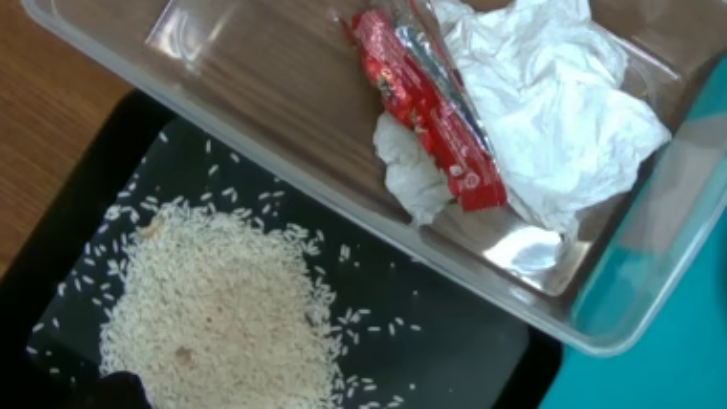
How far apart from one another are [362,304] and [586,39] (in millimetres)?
197

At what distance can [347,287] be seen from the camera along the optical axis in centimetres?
36.7

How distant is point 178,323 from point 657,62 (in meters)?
0.321

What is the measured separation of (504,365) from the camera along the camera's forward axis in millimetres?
359

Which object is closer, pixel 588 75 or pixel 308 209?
pixel 588 75

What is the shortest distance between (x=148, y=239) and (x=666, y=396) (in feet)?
1.039

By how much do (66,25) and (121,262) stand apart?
0.144 meters

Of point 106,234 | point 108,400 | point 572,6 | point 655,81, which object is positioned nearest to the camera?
point 108,400

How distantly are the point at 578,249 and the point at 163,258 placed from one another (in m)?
0.239

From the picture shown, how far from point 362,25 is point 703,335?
267 mm

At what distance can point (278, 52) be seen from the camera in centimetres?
37.8

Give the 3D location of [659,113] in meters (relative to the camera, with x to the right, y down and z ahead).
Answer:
(0.179, -0.055, 0.354)

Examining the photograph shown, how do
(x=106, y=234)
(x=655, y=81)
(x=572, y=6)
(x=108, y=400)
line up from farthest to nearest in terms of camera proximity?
(x=106, y=234) > (x=655, y=81) > (x=572, y=6) > (x=108, y=400)

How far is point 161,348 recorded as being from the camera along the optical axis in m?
0.372

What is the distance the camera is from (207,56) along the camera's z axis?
1.250 ft

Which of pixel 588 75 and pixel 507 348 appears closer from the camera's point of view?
pixel 588 75

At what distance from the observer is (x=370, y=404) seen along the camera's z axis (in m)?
0.364

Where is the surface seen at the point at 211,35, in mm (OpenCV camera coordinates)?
(-89, -100, 381)

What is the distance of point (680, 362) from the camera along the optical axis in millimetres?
350

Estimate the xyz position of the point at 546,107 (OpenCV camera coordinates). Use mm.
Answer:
(98, -52, 324)

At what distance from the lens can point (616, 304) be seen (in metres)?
0.295

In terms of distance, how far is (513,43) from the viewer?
0.329 meters

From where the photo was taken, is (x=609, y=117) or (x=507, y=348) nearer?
(x=609, y=117)
